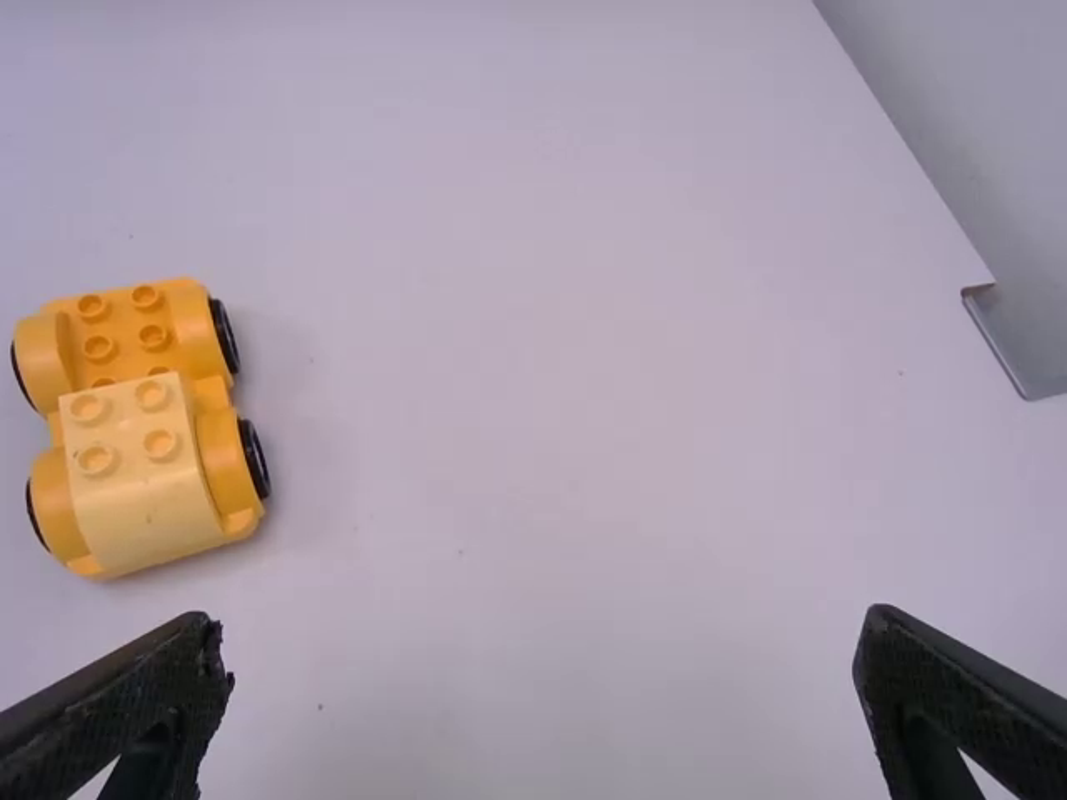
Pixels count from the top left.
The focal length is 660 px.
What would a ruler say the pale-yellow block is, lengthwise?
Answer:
5.2 cm.
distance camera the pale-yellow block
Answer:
17.7 cm.
